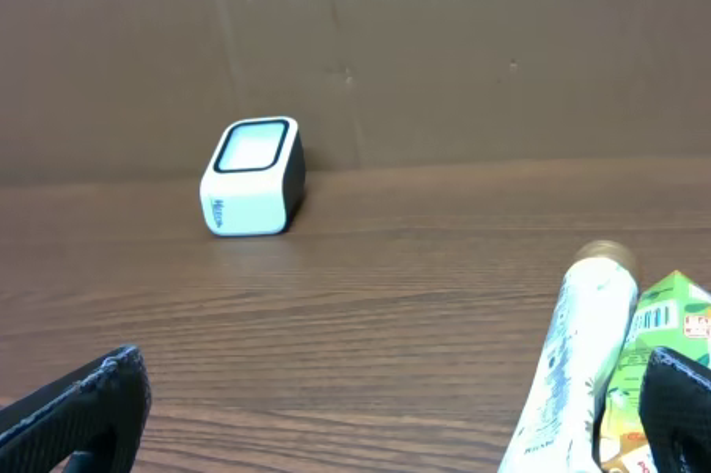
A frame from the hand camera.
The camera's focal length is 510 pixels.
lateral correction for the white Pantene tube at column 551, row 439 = right
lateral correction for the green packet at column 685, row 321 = right
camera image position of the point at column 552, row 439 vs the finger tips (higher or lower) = lower
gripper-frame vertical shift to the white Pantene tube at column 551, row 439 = down 13.1 cm
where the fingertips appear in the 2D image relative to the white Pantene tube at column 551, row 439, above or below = above
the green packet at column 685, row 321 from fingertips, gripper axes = right 15.9 cm, then down 11.0 cm, then forward 15.0 cm
